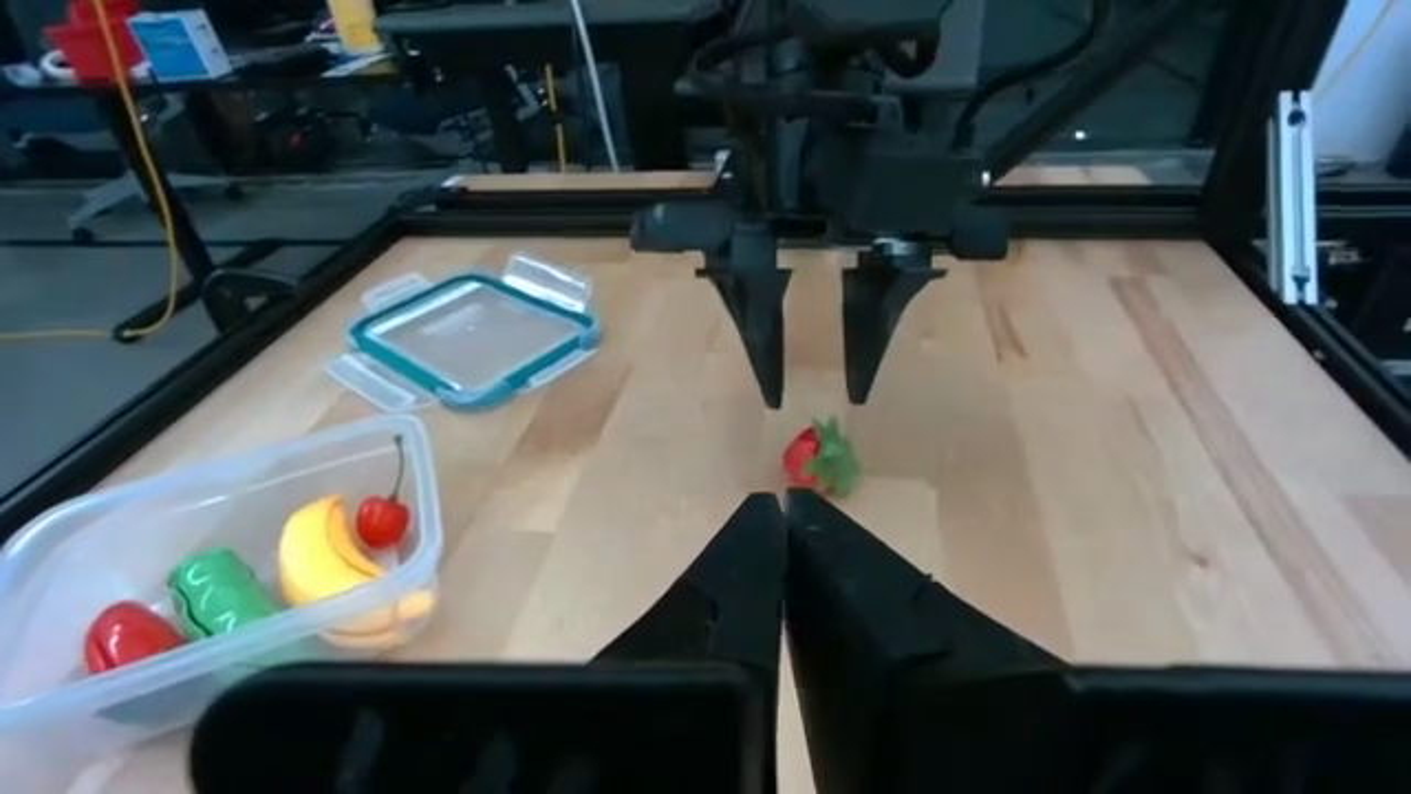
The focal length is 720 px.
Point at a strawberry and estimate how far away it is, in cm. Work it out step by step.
Position in the image: (821, 459)
Endpoints: (801, 430), (839, 494)
Size in pixels = √((839 − 801)² + (494 − 430)²) = 74 px
Actual size ≈ 3.8 cm
Depth = focal length × actual size ÷ size in pixels = 720 × 3.8 ÷ 74 = 37.0 cm
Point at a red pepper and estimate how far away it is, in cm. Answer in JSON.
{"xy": [384, 517], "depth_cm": 34.7}
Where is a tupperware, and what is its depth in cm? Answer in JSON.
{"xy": [95, 552], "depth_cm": 32.8}
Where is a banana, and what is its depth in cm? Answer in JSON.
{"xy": [325, 565], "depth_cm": 30.3}
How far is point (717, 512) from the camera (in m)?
0.36
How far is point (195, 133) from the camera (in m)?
3.43
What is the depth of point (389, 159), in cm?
347.4
